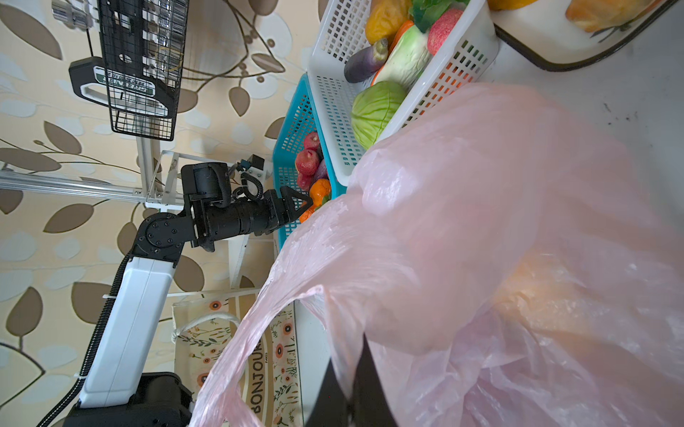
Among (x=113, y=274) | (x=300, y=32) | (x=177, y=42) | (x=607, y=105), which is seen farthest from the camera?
(x=113, y=274)

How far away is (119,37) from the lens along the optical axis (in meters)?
0.331

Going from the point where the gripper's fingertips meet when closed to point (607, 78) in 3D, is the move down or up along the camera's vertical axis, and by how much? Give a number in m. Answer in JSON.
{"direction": "up", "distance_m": 0.151}

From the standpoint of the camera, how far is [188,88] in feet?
1.866

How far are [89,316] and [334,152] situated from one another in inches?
32.14

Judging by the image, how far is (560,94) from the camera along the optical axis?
0.224m

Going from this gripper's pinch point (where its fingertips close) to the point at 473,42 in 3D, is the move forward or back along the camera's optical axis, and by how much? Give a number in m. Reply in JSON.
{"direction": "forward", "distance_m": 0.140}

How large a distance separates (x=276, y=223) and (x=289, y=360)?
1.357 ft

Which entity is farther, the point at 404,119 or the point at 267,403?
the point at 267,403

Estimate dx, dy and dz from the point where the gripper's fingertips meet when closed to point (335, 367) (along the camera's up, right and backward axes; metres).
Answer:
(0.008, -0.003, 0.026)

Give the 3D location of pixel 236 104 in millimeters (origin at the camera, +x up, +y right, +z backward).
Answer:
(254, -301, -629)

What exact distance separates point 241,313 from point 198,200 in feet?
1.287

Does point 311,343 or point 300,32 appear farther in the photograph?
point 311,343

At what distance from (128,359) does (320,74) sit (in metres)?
0.542

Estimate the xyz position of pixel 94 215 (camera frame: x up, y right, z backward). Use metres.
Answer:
(-0.022, -0.804, -0.751)

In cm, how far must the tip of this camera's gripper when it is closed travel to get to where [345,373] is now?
2.7

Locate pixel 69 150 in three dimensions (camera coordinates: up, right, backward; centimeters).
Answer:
(14.6, -76.4, -65.0)

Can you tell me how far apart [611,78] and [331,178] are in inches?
11.98

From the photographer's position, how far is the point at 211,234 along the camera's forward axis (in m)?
0.378

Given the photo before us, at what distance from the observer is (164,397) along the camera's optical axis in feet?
1.143

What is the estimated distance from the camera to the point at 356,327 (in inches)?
3.19

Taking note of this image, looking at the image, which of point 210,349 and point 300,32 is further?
point 210,349

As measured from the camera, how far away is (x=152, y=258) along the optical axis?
1.105 ft

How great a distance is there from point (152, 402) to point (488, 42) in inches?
23.47

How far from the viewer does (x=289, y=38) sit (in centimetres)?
52.5

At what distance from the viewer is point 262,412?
54.9cm

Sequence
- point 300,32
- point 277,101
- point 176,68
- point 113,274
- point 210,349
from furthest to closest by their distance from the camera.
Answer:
point 113,274 → point 277,101 → point 210,349 → point 300,32 → point 176,68
